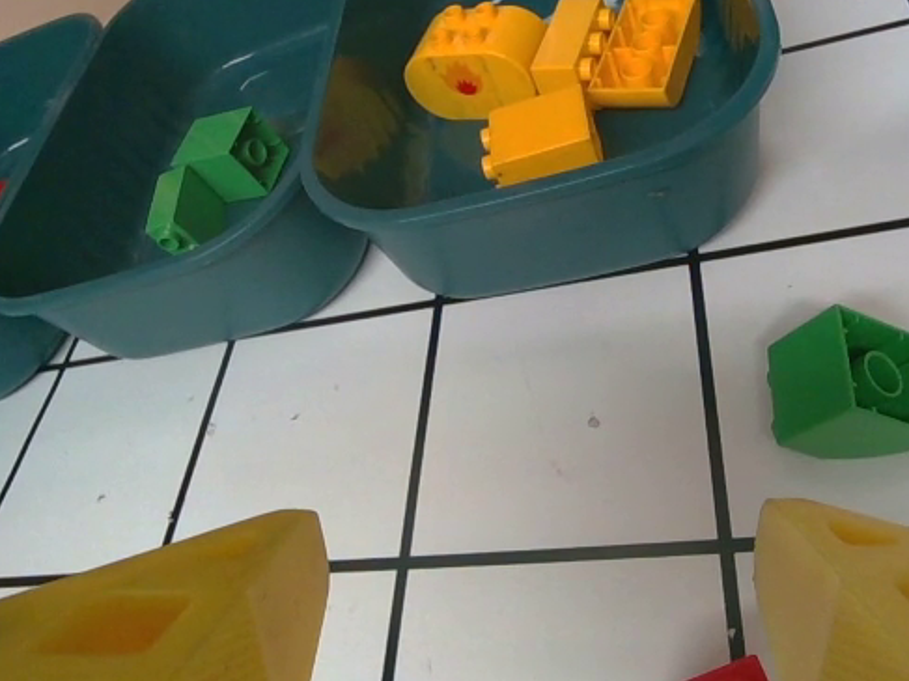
If someone slid the green brick seen at 857,379 farther out on the gripper's same side, would it move left or right as seen by the camera?
right
Say someone nudges the green brick seen at 857,379 straight toward the middle of the picture. Would it slide right or left?
left
